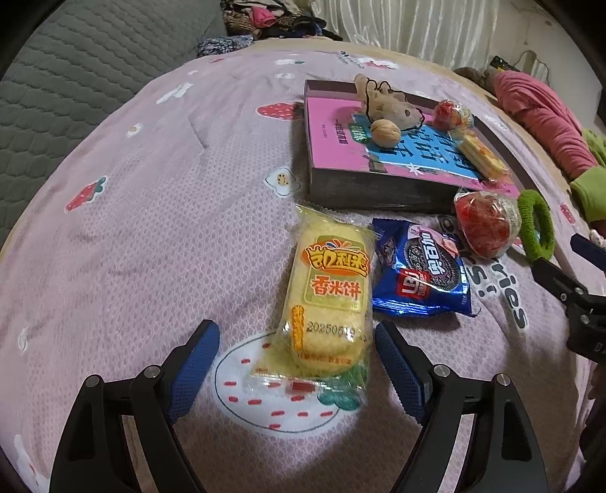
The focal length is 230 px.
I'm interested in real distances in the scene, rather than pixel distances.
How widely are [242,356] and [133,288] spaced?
0.09m

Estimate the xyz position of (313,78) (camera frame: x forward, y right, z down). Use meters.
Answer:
(0.330, 0.025, -0.327)

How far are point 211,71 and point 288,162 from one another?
1.439 feet

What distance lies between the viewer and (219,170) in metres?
0.19

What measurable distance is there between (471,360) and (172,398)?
158 mm

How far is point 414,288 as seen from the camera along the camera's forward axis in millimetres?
120

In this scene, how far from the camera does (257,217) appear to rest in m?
0.16

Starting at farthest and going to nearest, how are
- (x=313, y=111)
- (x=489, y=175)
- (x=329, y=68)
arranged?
(x=329, y=68), (x=313, y=111), (x=489, y=175)

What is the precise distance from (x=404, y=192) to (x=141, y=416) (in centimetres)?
20.2

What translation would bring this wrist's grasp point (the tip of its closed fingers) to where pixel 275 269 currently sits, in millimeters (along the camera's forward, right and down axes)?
(10, -14, -29)

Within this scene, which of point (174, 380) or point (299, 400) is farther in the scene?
point (299, 400)

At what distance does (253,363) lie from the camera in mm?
105

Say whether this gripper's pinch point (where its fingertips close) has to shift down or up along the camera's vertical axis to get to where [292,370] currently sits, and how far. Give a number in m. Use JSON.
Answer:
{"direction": "down", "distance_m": 0.018}

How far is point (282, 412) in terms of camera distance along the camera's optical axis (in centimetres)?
9.3

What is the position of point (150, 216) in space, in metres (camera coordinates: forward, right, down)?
(0.156, -0.117, -0.034)

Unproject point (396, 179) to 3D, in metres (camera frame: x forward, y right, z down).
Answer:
(0.156, 0.072, -0.060)

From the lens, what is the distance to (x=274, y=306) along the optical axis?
4.97 inches

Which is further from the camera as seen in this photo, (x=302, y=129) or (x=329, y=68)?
(x=329, y=68)

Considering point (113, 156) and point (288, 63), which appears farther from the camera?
point (288, 63)

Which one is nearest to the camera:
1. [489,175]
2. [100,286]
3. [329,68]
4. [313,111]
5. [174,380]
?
[174,380]

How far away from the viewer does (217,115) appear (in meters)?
0.25

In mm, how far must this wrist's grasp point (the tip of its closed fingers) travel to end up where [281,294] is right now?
18

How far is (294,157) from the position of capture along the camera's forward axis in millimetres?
205

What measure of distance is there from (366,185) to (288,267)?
0.08 meters

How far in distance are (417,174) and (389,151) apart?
42 millimetres

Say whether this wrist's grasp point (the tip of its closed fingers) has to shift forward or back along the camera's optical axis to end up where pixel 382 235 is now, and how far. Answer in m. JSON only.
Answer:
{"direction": "forward", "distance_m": 0.022}

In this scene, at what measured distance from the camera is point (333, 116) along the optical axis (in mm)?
257
